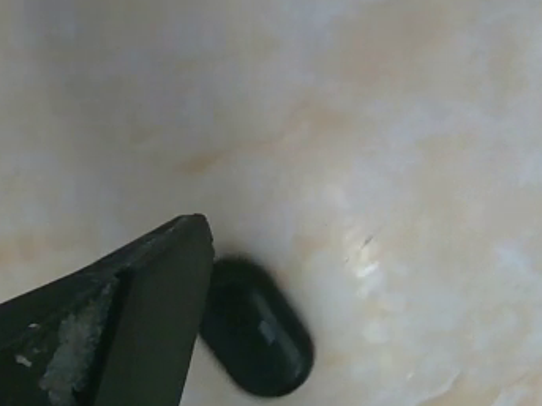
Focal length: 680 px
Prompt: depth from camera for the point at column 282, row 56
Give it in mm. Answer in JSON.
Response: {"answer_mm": 287}

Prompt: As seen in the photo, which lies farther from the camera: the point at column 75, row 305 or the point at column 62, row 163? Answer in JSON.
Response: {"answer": "point at column 62, row 163"}

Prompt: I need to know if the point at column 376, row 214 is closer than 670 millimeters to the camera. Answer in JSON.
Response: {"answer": true}

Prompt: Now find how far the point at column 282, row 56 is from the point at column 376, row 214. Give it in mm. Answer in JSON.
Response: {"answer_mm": 81}

